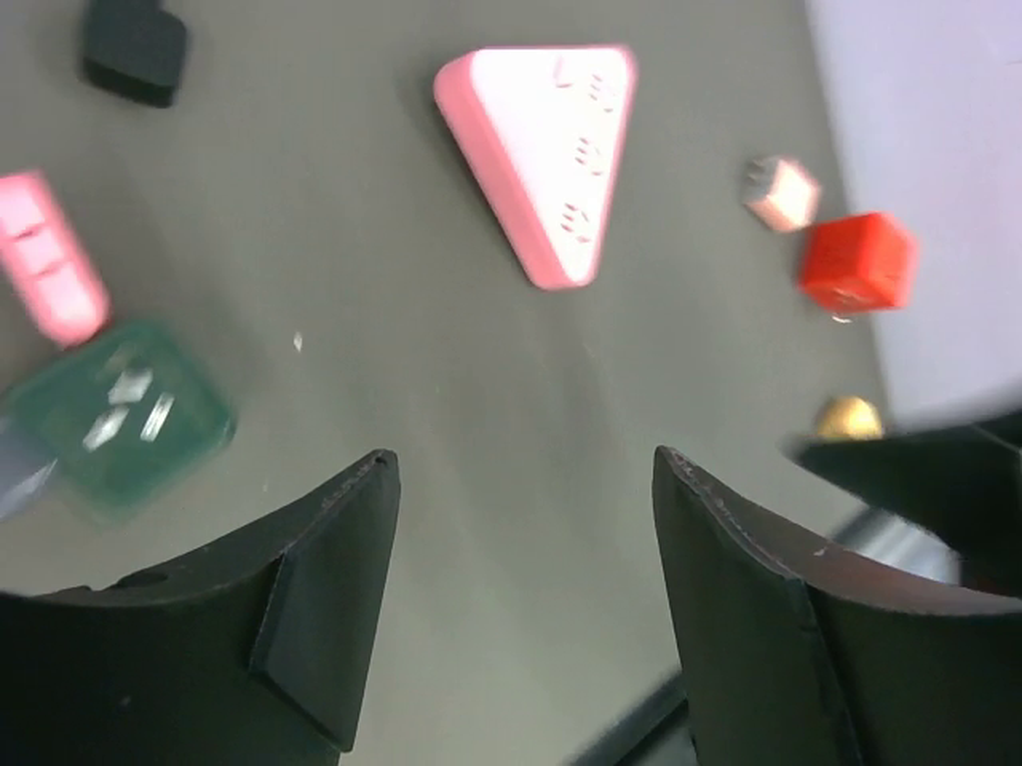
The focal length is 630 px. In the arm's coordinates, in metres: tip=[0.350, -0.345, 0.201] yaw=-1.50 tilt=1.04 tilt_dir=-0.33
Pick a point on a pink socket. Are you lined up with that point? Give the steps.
Pink socket: pixel (51, 272)
Spot straight below the gripper: (316, 439)
Error right in the picture ≈ -0.102 m
Error up in the picture ≈ 0.058 m
Picture right, in the arm's axes = (cos(yaw), sin(yaw)) = (cos(-1.50), sin(-1.50)) = (0.071, -0.997)
Picture up, in the arm's axes = (-sin(yaw), cos(yaw)) = (0.997, 0.071)
Move = error right × picture right + error up × picture up = -0.102 × (0.071, -0.997) + 0.058 × (0.997, 0.071) = (0.051, 0.106) m
Target = tip + move = (0.350, -0.345) + (0.051, 0.106) = (0.401, -0.239) m
Length of the move = √(0.051² + 0.106²) = 0.118 m
Lined up (within 0.02 m)? 0.118 ≥ 0.02, so no
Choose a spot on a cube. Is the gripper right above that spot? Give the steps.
Cube: pixel (859, 256)
Spot straight below the gripper: (316, 439)
Error right in the picture ≈ 0.399 m
Error up in the picture ≈ 0.132 m
Picture right, in the arm's axes = (cos(yaw), sin(yaw)) = (cos(-1.50), sin(-1.50)) = (0.071, -0.997)
Picture up, in the arm's axes = (-sin(yaw), cos(yaw)) = (0.997, 0.071)
Move = error right × picture right + error up × picture up = 0.399 × (0.071, -0.997) + 0.132 × (0.997, 0.071) = (0.160, -0.388) m
Target = tip + move = (0.350, -0.345) + (0.160, -0.388) = (0.510, -0.733) m
Length of the move = √(0.160² + (-0.388)²) = 0.420 m
Lined up (within 0.02 m)? 0.420 ≥ 0.02, so no
